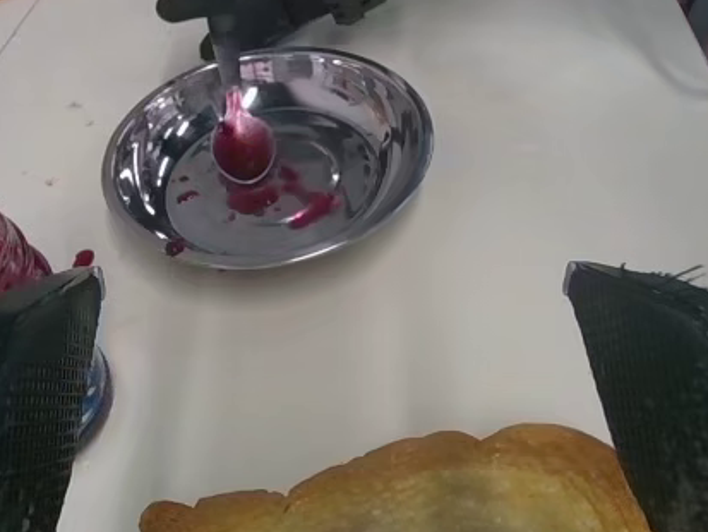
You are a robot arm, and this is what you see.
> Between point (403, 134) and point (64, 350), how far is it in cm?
about 23.0 centimetres
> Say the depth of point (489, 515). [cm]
about 18.6 centimetres
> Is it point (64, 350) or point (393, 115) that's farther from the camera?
point (393, 115)
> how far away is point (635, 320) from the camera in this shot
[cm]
about 8.8 centimetres
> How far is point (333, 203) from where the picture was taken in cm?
about 29.2 centimetres
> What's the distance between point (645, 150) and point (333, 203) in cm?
about 13.7 centimetres
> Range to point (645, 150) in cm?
about 30.5 centimetres
